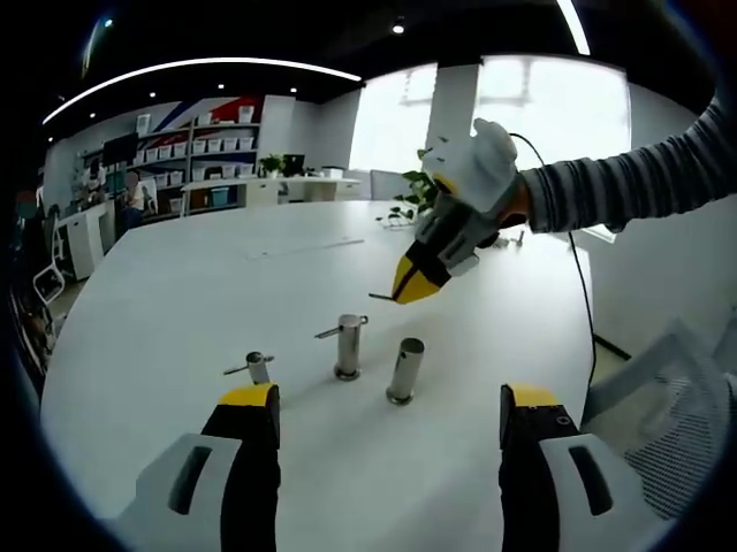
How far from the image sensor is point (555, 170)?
0.583ft

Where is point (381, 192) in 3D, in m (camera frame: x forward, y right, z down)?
(1.647, -0.012, -0.633)

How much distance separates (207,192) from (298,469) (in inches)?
188.77

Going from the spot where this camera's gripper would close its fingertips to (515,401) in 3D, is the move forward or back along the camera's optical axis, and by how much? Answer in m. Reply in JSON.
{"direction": "back", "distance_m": 0.030}

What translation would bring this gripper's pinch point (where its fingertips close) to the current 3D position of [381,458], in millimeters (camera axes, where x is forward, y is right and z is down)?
(34, -5, 75)

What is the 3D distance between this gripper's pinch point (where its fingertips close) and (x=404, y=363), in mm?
67

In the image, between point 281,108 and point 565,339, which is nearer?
point 565,339

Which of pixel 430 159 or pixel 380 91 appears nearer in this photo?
pixel 430 159

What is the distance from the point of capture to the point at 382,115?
3257 mm

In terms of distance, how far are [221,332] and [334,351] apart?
14.1 centimetres

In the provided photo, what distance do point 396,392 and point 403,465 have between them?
0.067 meters

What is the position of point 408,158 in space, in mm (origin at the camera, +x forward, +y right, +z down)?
(3082, 346, -1730)

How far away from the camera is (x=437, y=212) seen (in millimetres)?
248

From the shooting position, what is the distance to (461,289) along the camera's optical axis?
0.442m

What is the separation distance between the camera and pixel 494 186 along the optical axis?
6.79 inches

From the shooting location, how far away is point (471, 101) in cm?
207.9

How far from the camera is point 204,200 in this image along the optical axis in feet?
10.968

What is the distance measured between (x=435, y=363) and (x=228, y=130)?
530.8 centimetres

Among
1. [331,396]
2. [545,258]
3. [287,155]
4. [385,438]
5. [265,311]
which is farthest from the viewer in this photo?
[287,155]

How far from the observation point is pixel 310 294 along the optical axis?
13.86 inches

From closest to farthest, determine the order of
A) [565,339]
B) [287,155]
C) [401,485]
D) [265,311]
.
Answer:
[401,485] < [265,311] < [565,339] < [287,155]

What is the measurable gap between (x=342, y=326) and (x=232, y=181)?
3.115 meters

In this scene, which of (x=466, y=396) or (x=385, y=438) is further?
(x=466, y=396)

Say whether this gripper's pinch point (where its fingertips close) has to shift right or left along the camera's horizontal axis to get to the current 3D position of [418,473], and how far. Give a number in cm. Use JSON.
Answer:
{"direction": "right", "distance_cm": 2.3}

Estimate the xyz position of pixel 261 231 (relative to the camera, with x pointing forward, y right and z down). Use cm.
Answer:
(61.0, -33.8, -14.0)

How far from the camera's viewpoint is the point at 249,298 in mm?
315

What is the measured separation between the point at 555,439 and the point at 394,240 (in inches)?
24.96
